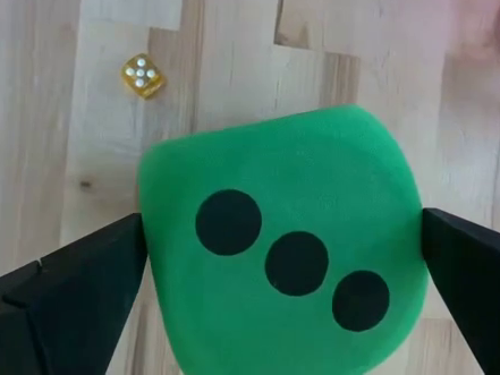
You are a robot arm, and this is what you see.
**Check whether the tiny yellow die @ (142, 76) measures more than 3cm from side to side. Write 1 for yes and 0 for no.**
0

**how far is it the green die @ (280, 204) to the tiny yellow die @ (142, 76)
Give it in centimetres. Number only.**
9.1

**hey which is further back, the tiny yellow die @ (142, 76) or the green die @ (280, 204)**
tiny yellow die

